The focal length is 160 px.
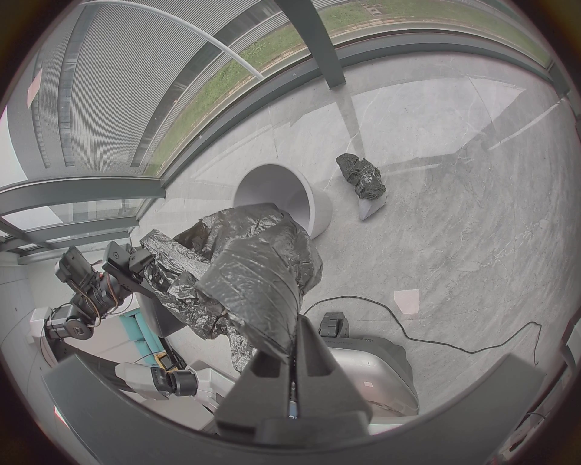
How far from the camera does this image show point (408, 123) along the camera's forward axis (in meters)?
0.344

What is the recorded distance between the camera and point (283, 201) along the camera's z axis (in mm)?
549
